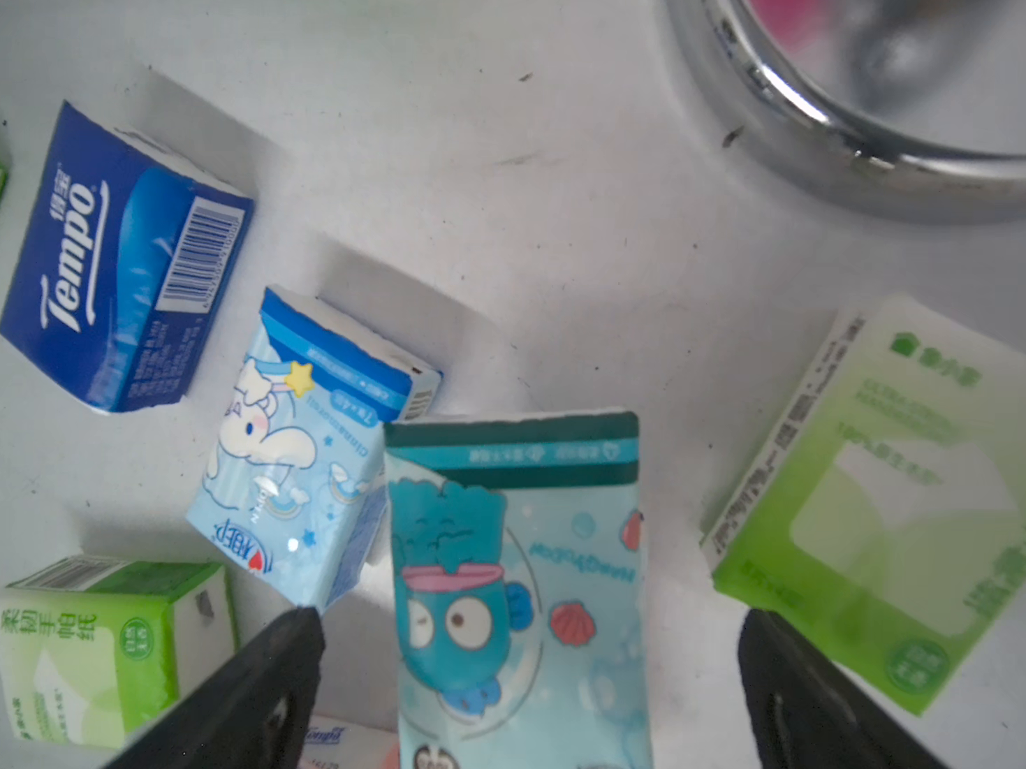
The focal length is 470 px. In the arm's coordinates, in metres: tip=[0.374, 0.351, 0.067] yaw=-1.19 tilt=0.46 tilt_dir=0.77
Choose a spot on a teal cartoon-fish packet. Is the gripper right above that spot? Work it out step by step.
Teal cartoon-fish packet: pixel (515, 567)
Spot straight below the gripper: (533, 637)
Gap right in the image ≈ -0.003 m
Gap up in the image ≈ 0.015 m
Image right, in the arm's axes = (cos(yaw), sin(yaw)) = (cos(-1.19), sin(-1.19)) = (0.372, -0.928)
Image up, in the arm's axes = (-sin(yaw), cos(yaw)) = (0.928, 0.372)
Move = gap right × image right + gap up × image up = -0.003 × (0.372, -0.928) + 0.015 × (0.928, 0.372) = (0.013, 0.008) m
Goal = tip + move = (0.374, 0.351) + (0.013, 0.008) = (0.387, 0.359) m
Length of the move = √(0.013² + 0.008²) = 0.015 m
Lined up (within 0.02 m)? 0.015 < 0.02, so yes
